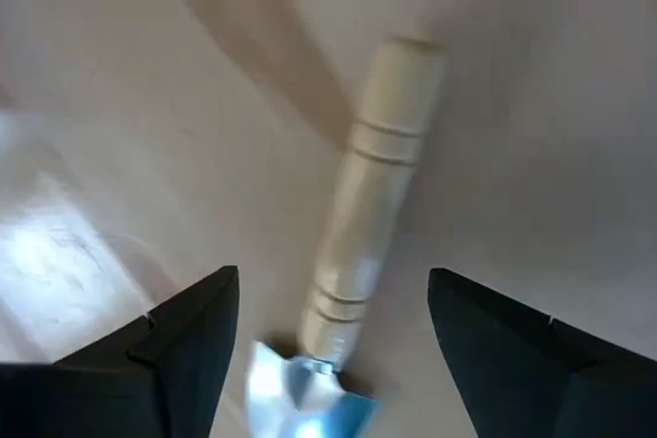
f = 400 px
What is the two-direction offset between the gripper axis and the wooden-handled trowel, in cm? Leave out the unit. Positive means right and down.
-0.9, 5.9

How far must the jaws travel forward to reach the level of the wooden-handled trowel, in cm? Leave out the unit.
1.8

